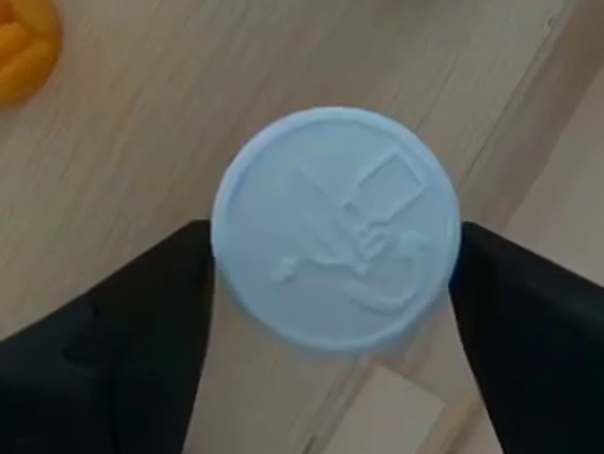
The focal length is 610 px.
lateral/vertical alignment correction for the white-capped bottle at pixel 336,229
Left by 0.3 cm / up by 1.5 cm

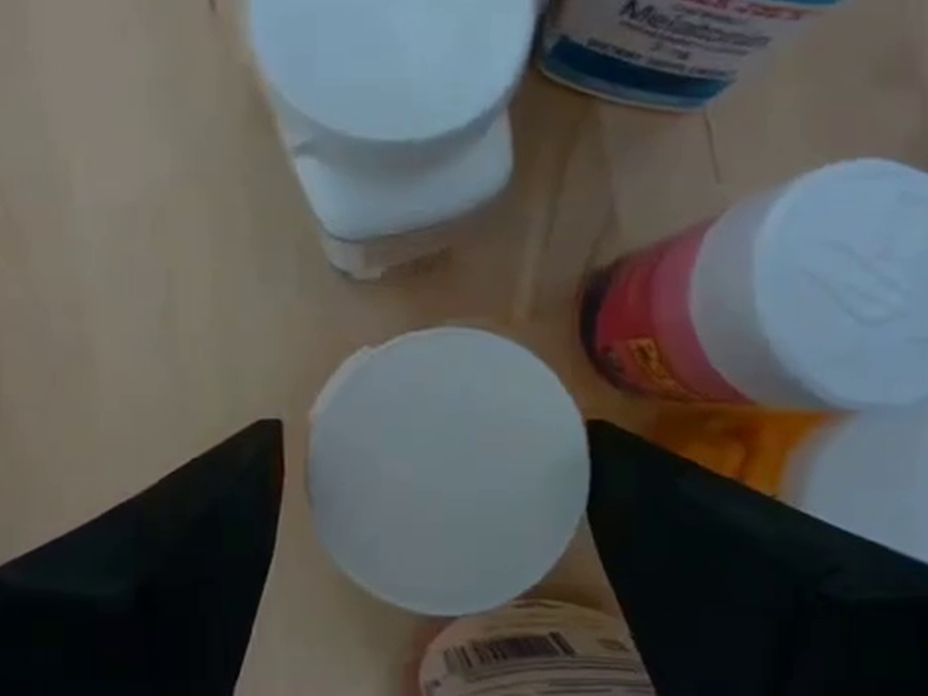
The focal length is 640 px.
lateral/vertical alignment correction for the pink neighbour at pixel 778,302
Right by 4.7 cm / up by 3.0 cm

